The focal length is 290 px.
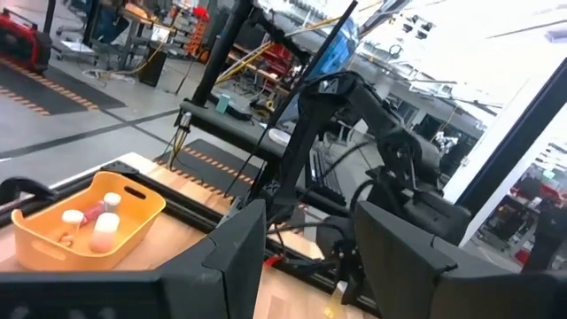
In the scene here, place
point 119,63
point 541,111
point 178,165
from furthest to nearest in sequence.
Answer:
point 119,63 > point 178,165 > point 541,111

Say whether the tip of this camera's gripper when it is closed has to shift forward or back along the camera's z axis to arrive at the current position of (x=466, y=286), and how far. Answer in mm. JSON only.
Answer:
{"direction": "back", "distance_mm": 60}

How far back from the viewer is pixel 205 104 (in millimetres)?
1030

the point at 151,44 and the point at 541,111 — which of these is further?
the point at 151,44

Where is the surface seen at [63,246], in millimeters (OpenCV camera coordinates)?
(-291, 110, 371)

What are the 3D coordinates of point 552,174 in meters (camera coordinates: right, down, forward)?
(3.512, 0.156, 3.743)

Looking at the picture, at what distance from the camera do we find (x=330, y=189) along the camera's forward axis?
3.292 feet

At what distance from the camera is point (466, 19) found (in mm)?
4291

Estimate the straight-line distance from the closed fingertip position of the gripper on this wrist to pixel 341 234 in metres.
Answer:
0.326

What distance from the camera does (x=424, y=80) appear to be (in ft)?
15.635

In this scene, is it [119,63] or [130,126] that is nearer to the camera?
[130,126]

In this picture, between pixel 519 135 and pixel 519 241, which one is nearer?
pixel 519 135

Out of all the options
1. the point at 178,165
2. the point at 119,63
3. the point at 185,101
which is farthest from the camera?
the point at 119,63

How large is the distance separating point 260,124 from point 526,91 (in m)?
3.982

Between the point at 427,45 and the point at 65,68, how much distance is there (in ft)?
16.665

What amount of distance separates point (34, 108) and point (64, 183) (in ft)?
7.848

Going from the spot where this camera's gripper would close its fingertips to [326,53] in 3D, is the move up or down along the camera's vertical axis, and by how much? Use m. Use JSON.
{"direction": "up", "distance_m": 0.345}

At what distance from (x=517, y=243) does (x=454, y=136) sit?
5.892 feet

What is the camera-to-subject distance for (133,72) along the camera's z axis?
392.2cm

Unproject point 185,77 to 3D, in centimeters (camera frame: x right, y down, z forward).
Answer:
(-177.8, -150.0, 506.3)

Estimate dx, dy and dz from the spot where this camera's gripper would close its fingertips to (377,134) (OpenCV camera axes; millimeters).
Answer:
(133, -63, 337)

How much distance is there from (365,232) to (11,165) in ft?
7.427

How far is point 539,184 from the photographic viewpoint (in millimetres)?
3862

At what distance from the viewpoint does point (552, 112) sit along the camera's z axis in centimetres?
49.1

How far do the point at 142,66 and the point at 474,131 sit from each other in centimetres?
513.7

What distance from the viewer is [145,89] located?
3882 mm

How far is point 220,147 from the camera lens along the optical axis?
3269 mm
